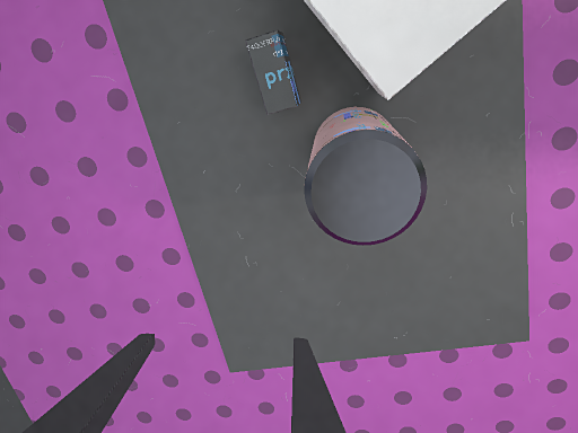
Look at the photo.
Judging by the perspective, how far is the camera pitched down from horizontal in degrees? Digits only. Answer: 68
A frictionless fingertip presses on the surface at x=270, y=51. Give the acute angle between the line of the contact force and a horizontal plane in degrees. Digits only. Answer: 90
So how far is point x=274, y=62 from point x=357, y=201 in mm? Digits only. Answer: 124
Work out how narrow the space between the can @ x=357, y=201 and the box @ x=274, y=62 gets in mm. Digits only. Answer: 23
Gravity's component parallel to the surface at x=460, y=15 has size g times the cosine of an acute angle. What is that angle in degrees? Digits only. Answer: 90
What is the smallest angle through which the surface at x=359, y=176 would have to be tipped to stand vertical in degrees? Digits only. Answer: 90
